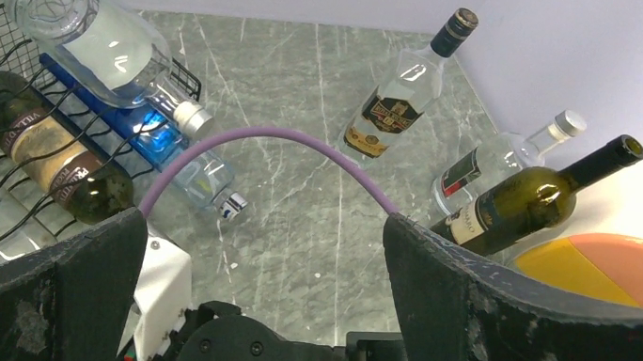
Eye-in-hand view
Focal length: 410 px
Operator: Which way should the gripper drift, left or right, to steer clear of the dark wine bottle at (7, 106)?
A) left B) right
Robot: B
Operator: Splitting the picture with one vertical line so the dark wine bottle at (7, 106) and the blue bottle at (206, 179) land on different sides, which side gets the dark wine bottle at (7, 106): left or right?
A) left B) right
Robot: A
